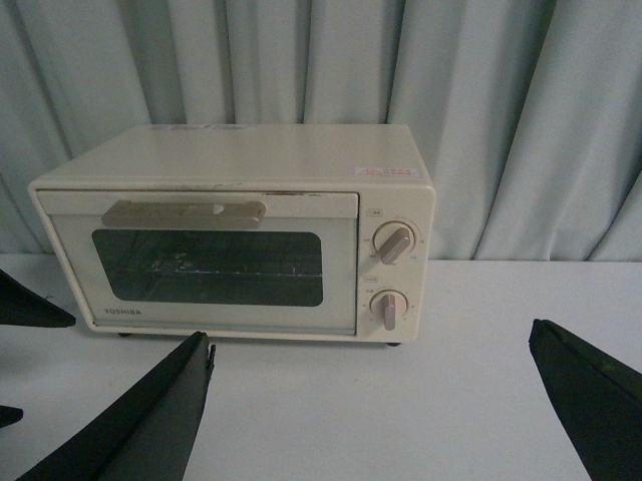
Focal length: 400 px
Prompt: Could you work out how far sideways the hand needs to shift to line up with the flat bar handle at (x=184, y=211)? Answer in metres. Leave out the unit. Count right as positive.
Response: -0.122

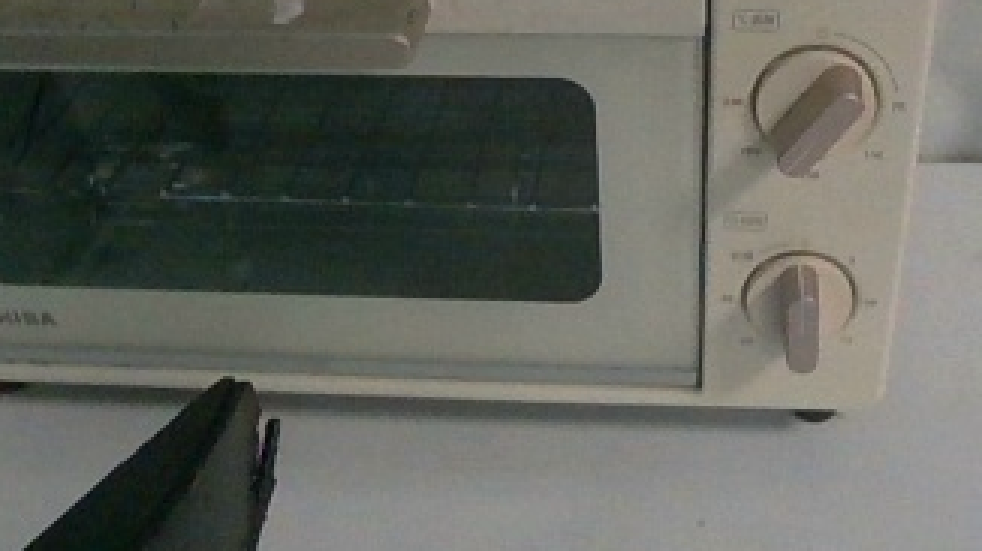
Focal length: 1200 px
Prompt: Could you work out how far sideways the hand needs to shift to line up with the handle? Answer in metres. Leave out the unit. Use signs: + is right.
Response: -0.122

